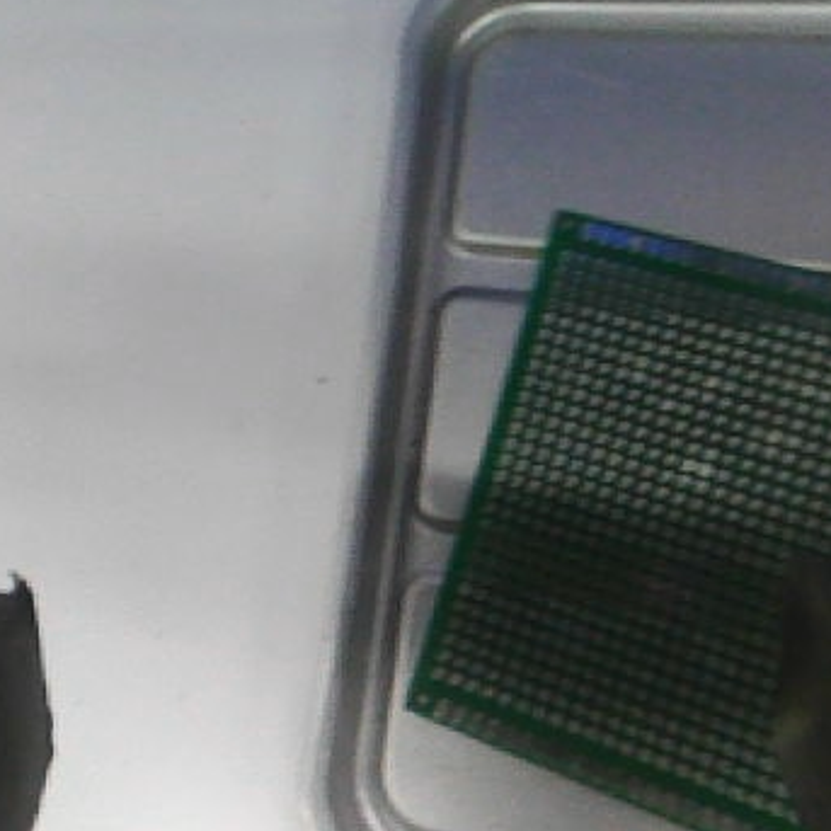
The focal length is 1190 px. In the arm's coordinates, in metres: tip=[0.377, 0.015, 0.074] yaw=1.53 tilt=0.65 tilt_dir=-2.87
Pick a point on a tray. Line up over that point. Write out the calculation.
Tray: at (422, 221)
Where the gripper would land: (513, 659)
Gap right in the image: about -0.011 m
Gap up in the image: about 0.069 m
Image right, in the arm's axes = (cos(yaw), sin(yaw)) = (cos(1.53), sin(1.53)) = (0.041, 0.999)
Image up, in the arm's axes = (-sin(yaw), cos(yaw)) = (-0.999, 0.041)
Move = gap right * image right + gap up * image up = -0.011 * (0.041, 0.999) + 0.069 * (-0.999, 0.041) = (-0.069, -0.008) m
Goal = tip + move = (0.377, 0.015) + (-0.069, -0.008) = (0.308, 0.007) m
Distance to move = sqrt((-0.069)^2 + (-0.008)^2) = 0.069 m
Lined up before the move (within 0.02 m)? 0.069 >= 0.02, so no
